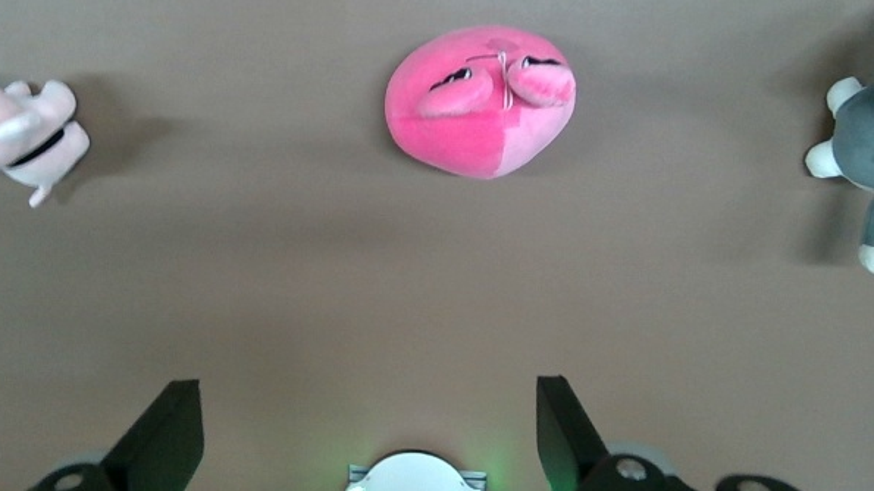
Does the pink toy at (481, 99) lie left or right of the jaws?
Right.
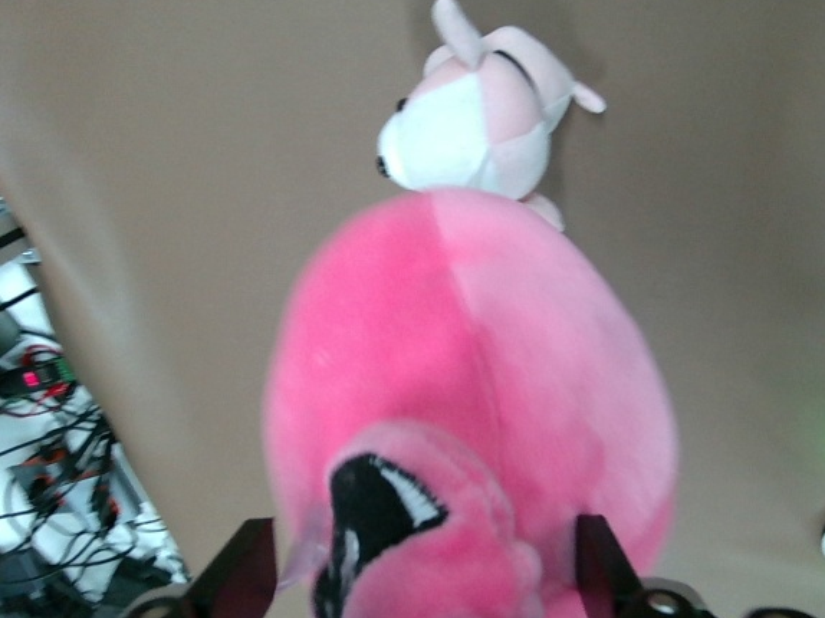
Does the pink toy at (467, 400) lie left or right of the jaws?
Right.
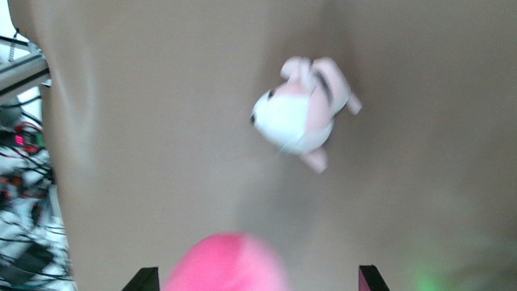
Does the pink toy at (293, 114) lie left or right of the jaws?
Right.
